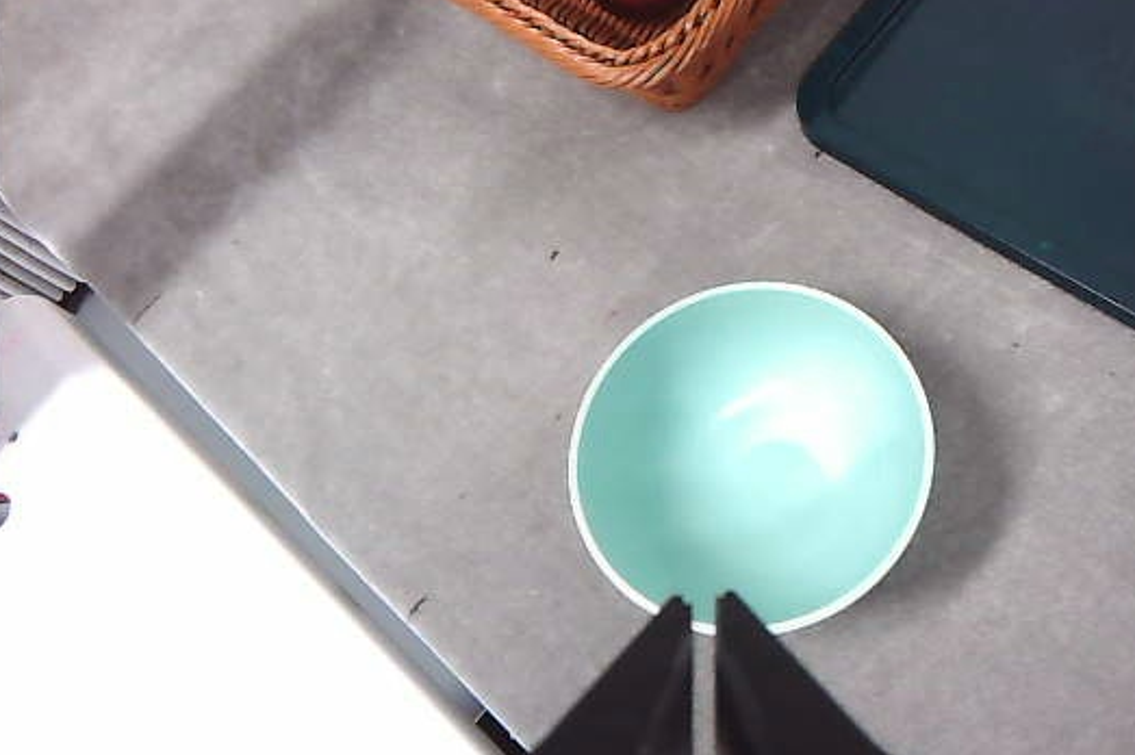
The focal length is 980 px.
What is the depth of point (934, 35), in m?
0.418
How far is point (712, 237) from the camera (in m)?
0.414
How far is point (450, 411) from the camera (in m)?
0.414
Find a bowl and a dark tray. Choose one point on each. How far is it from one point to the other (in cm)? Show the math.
Bowl: at (751, 439), depth ≈ 37.3 cm
Dark tray: at (1123, 92), depth ≈ 38.5 cm
Difference in the image plane ≈ 19.9 cm
Depth difference = 38.5 - 37.3 = 1.2 cm
Total distance = √(difference in the image plane² + depth difference²) = √(19.9² + 1.2²) = 19.9 cm
